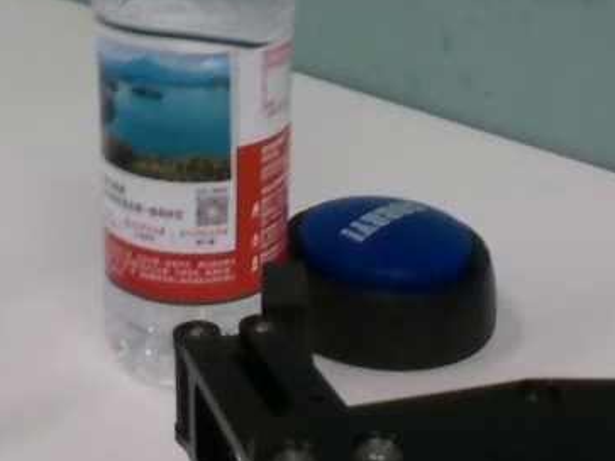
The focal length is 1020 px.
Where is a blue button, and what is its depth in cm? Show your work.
Location: (378, 244)
Endpoints: (301, 234), (469, 253)
Apparent span = √((469 − 301)² + (253 − 234)²) = 169 px
Actual span ≈ 6.2 cm
Distance from the camera = focal length × actual span / apparent span = 1020 × 6.2 / 169 = 37.4 cm
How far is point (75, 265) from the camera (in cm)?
42.9
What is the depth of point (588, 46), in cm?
53.8
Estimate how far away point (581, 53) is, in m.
0.542
